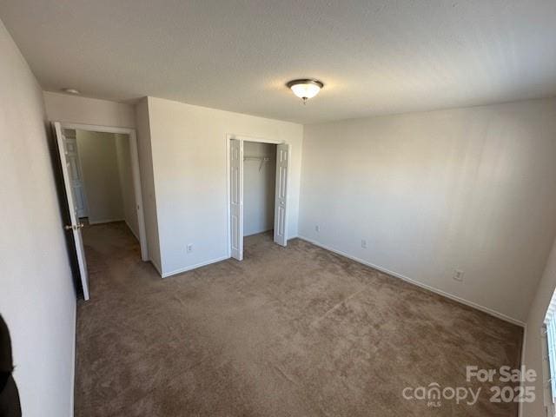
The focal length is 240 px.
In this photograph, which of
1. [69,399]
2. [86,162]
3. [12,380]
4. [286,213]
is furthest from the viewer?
[86,162]

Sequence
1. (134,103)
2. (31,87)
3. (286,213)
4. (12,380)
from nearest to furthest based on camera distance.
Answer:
(12,380) < (31,87) < (134,103) < (286,213)

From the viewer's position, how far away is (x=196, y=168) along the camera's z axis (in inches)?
131

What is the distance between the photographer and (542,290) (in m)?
2.20

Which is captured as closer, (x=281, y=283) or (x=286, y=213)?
(x=281, y=283)

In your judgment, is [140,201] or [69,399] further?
[140,201]

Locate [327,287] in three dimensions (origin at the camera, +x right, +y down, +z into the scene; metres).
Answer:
(0.66, 1.07, 3.18)

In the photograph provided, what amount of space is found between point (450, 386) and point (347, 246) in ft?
7.76

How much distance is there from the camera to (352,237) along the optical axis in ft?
13.2

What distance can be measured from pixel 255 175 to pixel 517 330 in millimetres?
4362

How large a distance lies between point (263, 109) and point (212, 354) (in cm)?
290

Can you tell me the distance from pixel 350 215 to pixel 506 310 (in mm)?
2168

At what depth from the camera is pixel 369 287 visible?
3.21 meters

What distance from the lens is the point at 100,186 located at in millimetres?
5535

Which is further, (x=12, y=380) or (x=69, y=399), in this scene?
(x=69, y=399)

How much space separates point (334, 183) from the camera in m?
4.16

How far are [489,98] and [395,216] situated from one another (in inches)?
66.2

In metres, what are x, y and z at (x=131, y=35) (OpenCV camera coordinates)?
(-0.84, -0.99, 1.35)

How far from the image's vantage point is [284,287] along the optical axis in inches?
125

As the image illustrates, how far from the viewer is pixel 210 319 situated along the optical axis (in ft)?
8.25

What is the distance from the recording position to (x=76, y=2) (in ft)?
3.50

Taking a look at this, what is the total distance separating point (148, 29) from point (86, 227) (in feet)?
18.1

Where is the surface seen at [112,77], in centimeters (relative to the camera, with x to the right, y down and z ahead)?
(-146, -115, 208)
